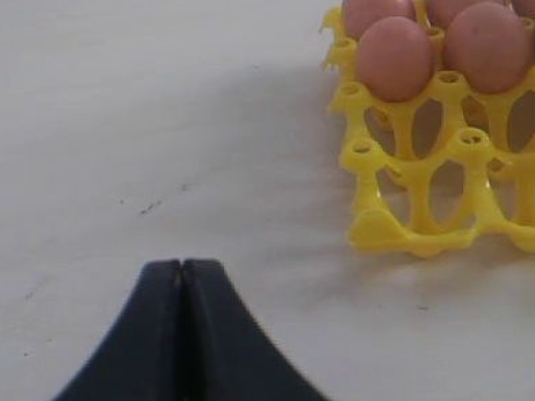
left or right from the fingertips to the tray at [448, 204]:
right
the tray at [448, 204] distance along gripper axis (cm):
19.9
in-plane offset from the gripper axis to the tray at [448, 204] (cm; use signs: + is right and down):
[13.5, 7.9]
